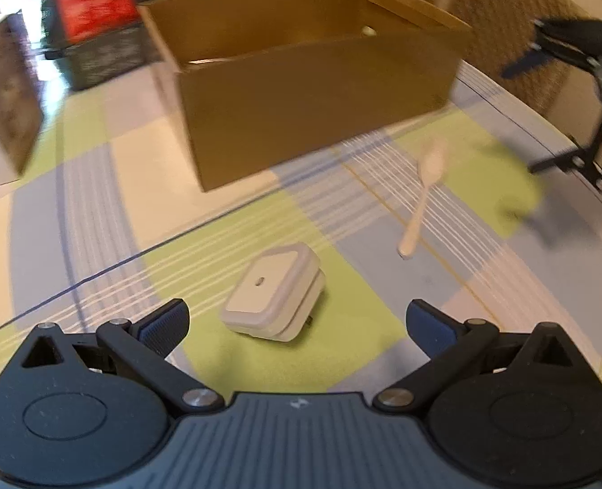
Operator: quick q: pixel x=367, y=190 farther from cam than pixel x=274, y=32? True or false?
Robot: false
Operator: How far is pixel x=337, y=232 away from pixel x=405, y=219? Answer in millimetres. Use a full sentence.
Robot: Taking depth into account, pixel x=337, y=232 and pixel x=405, y=219 are 66 mm apart.
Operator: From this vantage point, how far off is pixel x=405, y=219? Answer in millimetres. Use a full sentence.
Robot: Measured from the camera, pixel x=405, y=219 is 293 mm away.
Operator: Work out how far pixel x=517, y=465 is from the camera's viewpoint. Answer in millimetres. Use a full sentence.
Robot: In camera coordinates, pixel x=517, y=465 has a depth of 38 mm.
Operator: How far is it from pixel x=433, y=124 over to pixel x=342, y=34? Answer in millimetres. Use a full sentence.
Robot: Pixel x=433, y=124 and pixel x=342, y=34 sit about 222 mm from each other.
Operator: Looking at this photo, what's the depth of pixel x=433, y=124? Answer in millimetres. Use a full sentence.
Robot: Along the camera's viewing axis, pixel x=433, y=124 is 373 mm out.
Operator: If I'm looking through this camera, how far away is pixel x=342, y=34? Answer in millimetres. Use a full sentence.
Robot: The distance from the camera to pixel x=342, y=34 comes out to 450 mm.
